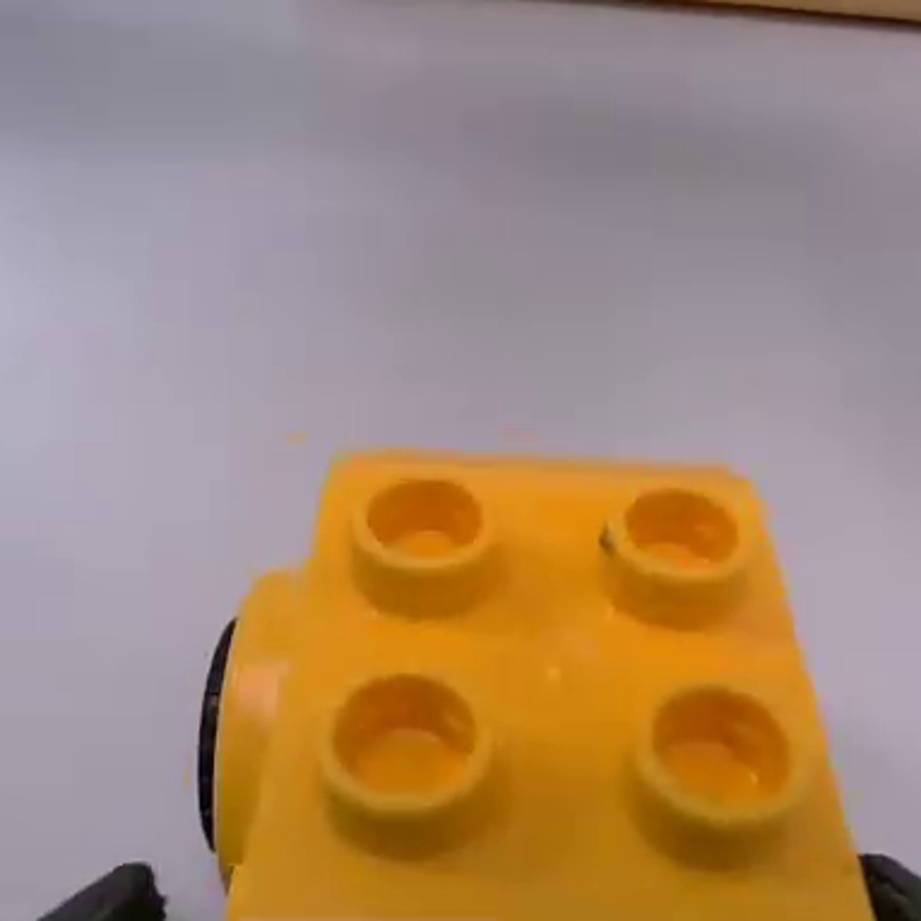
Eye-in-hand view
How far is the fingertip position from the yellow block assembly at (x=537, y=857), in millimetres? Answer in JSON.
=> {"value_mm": 34}
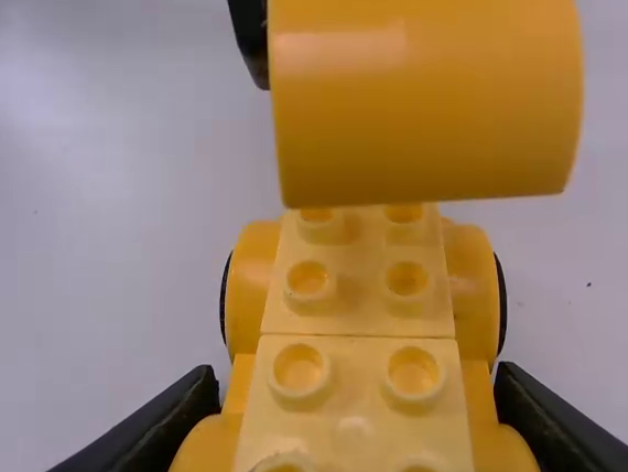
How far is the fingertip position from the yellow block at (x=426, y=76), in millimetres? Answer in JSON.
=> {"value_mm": 71}
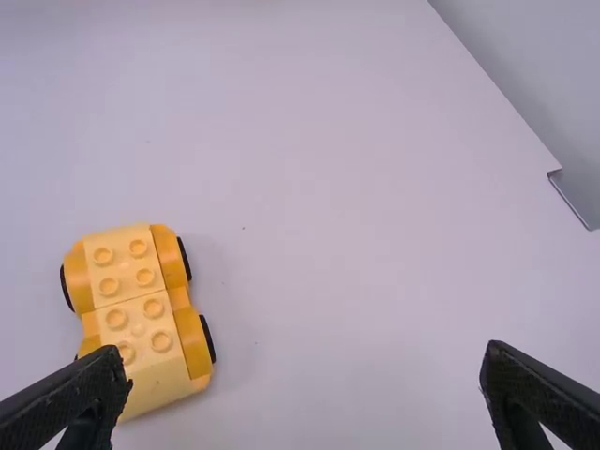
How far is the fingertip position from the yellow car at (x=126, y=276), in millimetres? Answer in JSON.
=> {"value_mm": 116}
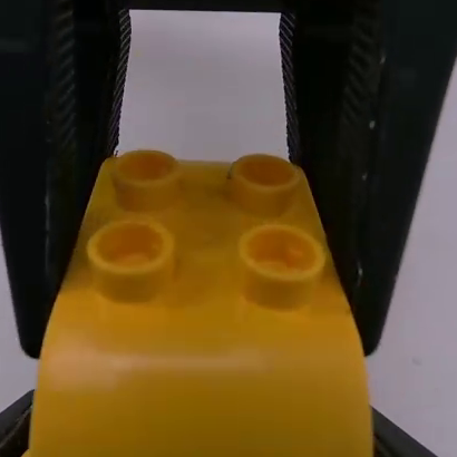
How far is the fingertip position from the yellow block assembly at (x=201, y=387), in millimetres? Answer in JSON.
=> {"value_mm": 53}
